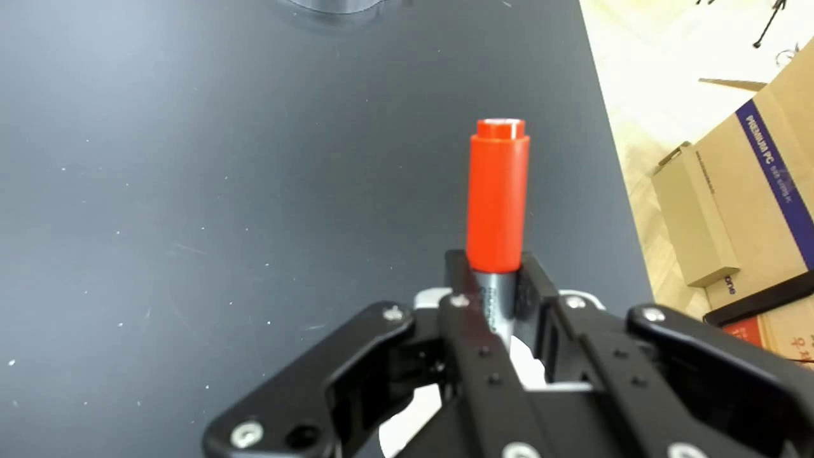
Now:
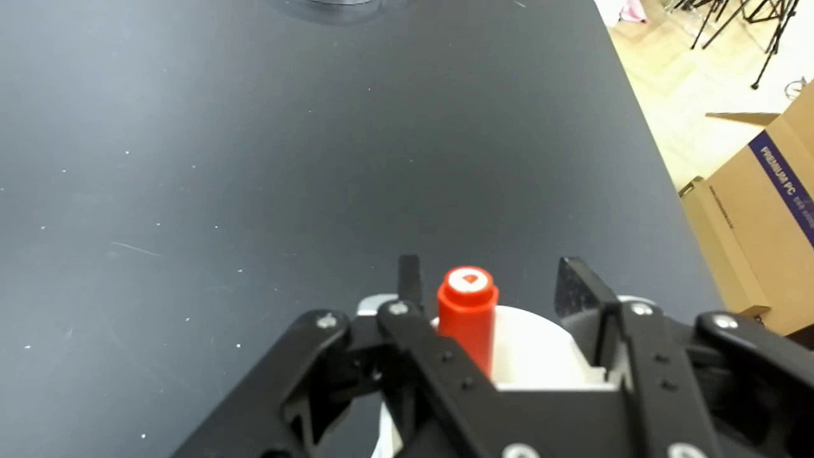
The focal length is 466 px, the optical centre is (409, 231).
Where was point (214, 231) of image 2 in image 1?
[247, 232]
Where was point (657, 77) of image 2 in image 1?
[657, 36]
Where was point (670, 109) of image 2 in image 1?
[667, 70]
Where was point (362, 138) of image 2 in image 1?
[362, 146]
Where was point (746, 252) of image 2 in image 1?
[723, 216]
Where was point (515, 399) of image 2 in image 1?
on the gripper
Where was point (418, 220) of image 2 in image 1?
[408, 219]
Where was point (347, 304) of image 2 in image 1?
[351, 290]
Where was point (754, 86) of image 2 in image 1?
[756, 45]
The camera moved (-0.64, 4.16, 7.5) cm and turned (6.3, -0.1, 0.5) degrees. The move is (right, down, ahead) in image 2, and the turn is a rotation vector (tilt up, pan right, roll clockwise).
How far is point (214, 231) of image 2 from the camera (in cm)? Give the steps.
Match in image 1: (247, 232)
Lens distortion: small
With the camera's turn undone = (247, 232) rotated by (-6.3, 0.1, -0.5) degrees = (247, 285)
Shift in y = 285 − 231 = 54 px
Pixels from centre = 285 − 231 = 54 px
Depth = (focal length × move down − pixels from centre × move ahead) / shift = (466 × 4.16 − 54 × 7.5) / 54 = (1938.56 − 405) / 54 = 1533.56 / 54 = 28.4 cm
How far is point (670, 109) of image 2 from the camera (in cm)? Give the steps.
Match in image 1: (667, 70)
Lens distortion: small
With the camera's turn undone = (667, 70) rotated by (-6.3, 0.1, -0.5) degrees = (659, 123)
Shift in y = 123 − 109 = 14 px
Pixels from centre = 123 − 231 = -108 px
Depth = (focal length × move down − pixels from centre × move ahead) / shift = (466 × 4.16 − (-108) × 7.5) / 14 = (1938.56 − (-810)) / 14 = 2748.56 / 14 = 196.3 cm
